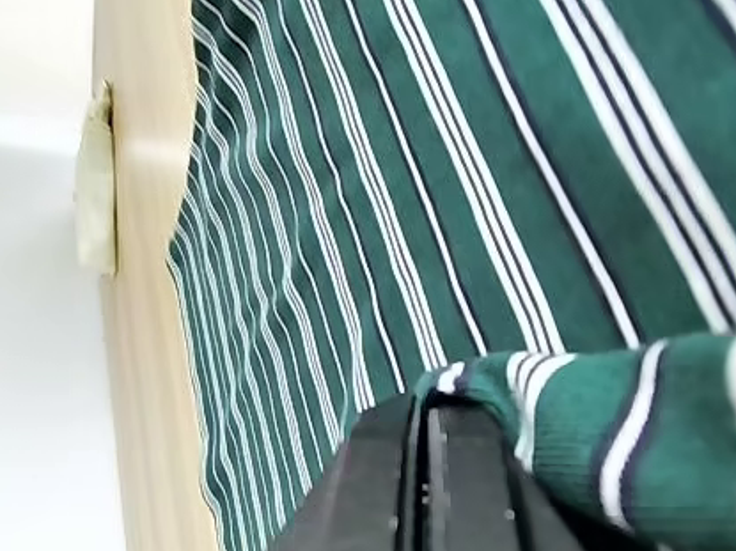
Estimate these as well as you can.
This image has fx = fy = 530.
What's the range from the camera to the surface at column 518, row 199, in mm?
92 millimeters
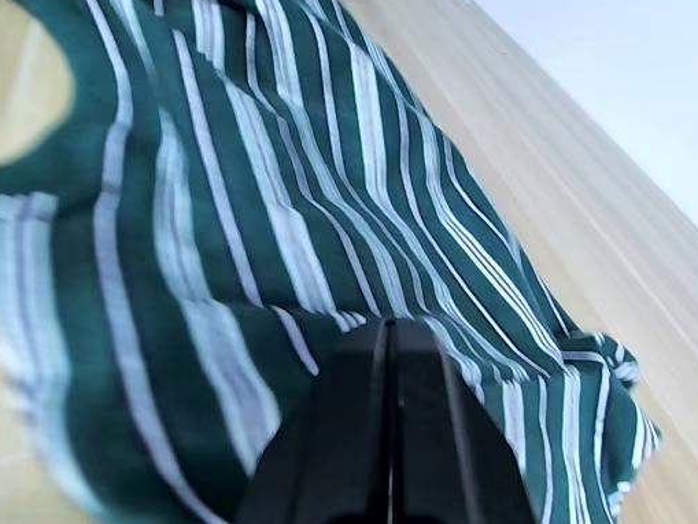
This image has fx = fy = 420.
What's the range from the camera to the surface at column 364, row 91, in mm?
259 millimeters
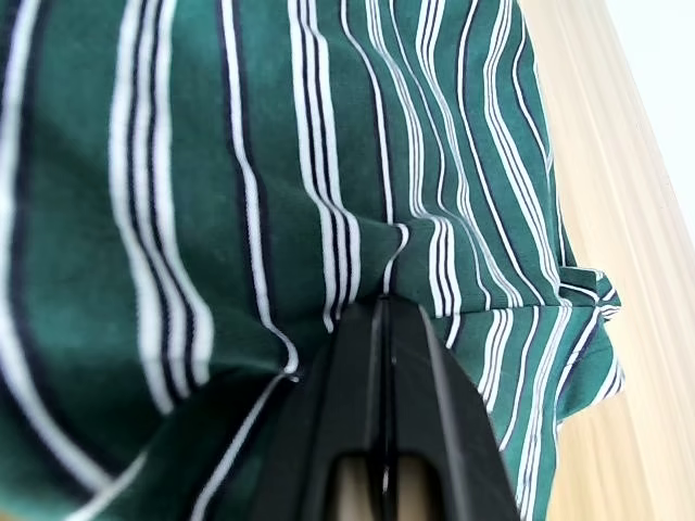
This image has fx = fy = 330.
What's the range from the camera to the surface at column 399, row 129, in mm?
110 millimeters
